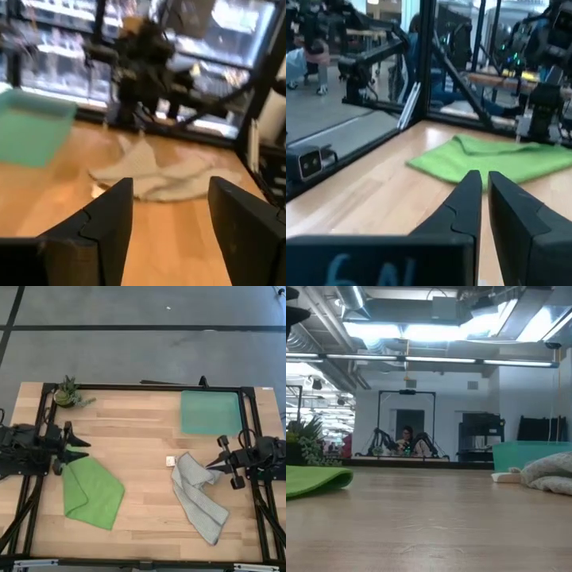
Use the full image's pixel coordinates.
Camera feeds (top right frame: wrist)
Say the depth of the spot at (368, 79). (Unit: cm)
It's roughly 84cm from the lens.
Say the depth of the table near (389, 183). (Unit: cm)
It's roughly 45cm from the lens.
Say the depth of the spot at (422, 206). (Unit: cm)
It's roughly 40cm from the lens.
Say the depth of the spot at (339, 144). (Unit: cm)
It's roughly 262cm from the lens.
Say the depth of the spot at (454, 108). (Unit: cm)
It's roughly 88cm from the lens.
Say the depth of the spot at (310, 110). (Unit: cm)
It's roughly 352cm from the lens.
